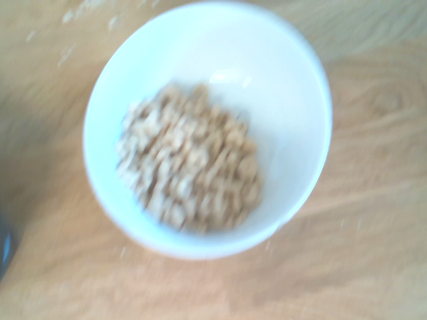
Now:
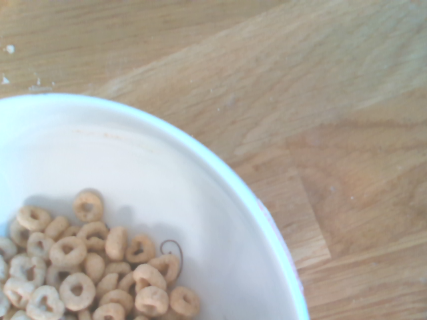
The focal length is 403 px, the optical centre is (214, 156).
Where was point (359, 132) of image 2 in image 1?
[348, 67]
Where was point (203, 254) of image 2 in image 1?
[258, 121]
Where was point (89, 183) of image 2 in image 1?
[198, 77]
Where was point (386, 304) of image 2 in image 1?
[355, 157]
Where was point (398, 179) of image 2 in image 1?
[367, 92]
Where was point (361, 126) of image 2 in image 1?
[349, 64]
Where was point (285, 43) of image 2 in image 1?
[313, 16]
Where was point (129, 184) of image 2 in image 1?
[221, 80]
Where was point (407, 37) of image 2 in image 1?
[377, 20]
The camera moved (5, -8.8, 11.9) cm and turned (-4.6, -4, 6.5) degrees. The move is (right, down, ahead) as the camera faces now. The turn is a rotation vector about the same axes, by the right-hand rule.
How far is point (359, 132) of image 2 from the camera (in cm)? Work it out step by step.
Match in image 1: (348, 67)
Lens distortion: small
With the camera's turn undone = (348, 67) rotated by (4.6, 4, -6.5) degrees = (370, 13)
Parallax in y = 13 − 132 = -119 px
Pixels from centre = 13 − 156 = -143 px
Depth = (focal length × move down − pixels from centre × move ahead) ÷ parallax = (403 × (-8.8) − (-143) × 11.9) ÷ (-119) = (-3546.4 − (-1701.7)) ÷ (-119) = -1844.7 ÷ (-119) = 15.5 cm
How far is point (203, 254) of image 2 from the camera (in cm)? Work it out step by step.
Match in image 1: (258, 121)
Lens distortion: small
With the camera's turn undone = (258, 121) rotated by (4.6, 4, -6.5) degrees = (281, 81)
Parallax in y = 81 − 254 = -173 px
Pixels from centre = 81 − 156 = -75 px
Depth = (focal length × move down − pixels from centre × move ahead) ÷ parallax = (403 × (-8.8) − (-75) × 11.9) ÷ (-173) = (-3546.4 − (-892.5)) ÷ (-173) = -2653.9 ÷ (-173) = 15.3 cm
